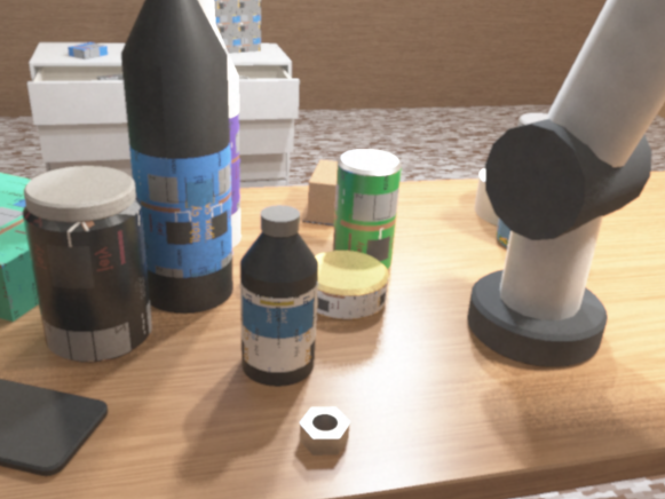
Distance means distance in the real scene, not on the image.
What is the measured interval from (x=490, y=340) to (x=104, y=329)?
33.3 centimetres

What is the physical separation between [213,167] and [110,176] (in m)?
0.09

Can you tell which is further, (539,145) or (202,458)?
(539,145)

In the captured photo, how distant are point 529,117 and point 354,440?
0.43 m

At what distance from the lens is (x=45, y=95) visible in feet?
5.86

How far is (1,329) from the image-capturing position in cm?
61.7

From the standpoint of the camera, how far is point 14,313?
0.62 m

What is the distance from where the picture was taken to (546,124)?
537 mm

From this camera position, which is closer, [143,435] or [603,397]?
[143,435]

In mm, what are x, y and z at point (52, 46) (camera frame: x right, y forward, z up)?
(-844, 2090, 612)

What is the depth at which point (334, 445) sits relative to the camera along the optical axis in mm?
494

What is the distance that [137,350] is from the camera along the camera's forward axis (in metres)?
0.60

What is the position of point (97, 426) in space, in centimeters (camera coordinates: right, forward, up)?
(-17.4, 51.1, -13.1)

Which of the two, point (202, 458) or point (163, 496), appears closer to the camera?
point (163, 496)

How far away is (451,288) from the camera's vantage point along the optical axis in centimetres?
71.7

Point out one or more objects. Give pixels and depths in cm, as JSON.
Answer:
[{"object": "nut", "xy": [324, 422], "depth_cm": 51.7}, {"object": "can", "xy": [350, 285], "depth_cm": 64.5}, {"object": "jar", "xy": [88, 262], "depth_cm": 53.2}]

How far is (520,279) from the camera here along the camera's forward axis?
60.6 cm

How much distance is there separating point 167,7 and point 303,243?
0.21 meters
